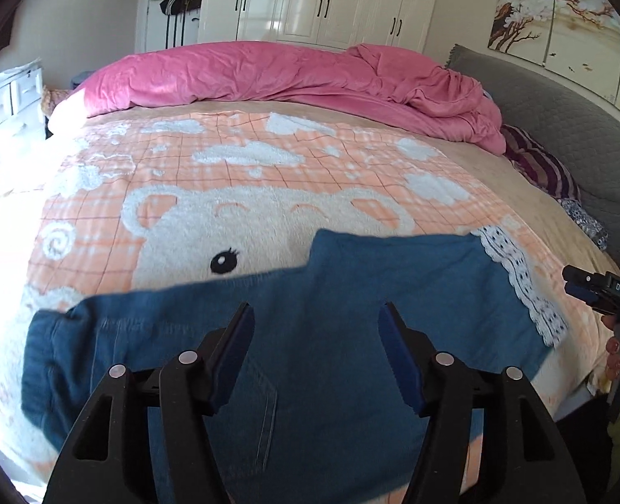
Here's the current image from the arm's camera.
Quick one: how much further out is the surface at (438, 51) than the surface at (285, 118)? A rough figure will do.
149cm
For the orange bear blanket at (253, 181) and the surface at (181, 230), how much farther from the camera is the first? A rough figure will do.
8cm
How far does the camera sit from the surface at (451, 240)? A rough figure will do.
29cm
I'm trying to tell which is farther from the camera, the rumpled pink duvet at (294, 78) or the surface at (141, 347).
the rumpled pink duvet at (294, 78)
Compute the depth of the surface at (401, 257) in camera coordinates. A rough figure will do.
25cm
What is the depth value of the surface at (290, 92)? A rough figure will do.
67cm
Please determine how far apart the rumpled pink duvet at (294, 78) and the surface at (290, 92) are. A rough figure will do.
5cm
